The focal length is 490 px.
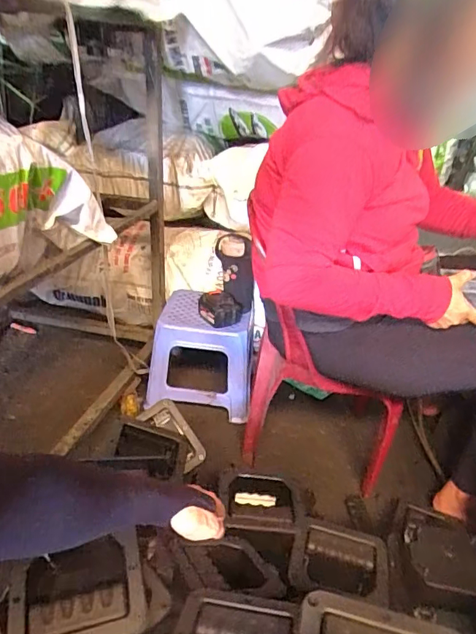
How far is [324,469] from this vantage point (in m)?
1.193

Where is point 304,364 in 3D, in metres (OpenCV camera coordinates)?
(0.137, 0.098, 1.001)

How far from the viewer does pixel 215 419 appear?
4.303 ft

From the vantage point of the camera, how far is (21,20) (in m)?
1.188

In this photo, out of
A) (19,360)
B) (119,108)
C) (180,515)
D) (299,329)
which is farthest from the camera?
(119,108)

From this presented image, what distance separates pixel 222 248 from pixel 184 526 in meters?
0.845

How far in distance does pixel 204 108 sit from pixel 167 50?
0.195m

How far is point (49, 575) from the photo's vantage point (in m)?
0.676

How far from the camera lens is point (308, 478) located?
1177 mm

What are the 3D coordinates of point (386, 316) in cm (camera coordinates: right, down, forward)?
(26.0, -0.2, 85.4)

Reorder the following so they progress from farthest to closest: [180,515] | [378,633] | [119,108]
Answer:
[119,108], [180,515], [378,633]

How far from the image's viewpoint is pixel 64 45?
57.88 inches

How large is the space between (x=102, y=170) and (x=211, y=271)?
0.534m

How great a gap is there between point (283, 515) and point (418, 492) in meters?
0.492

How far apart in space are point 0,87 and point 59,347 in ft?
3.830

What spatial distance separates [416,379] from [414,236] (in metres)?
0.284

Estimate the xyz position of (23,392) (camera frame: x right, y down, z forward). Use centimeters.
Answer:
(-61.1, 21.5, 138.4)

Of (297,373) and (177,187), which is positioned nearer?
(297,373)

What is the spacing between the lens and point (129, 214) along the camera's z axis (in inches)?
52.66

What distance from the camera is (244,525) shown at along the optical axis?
78.8 centimetres

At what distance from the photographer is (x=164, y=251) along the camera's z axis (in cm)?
153.2

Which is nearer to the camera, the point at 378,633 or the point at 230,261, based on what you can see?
the point at 378,633

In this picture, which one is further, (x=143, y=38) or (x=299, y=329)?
(x=143, y=38)
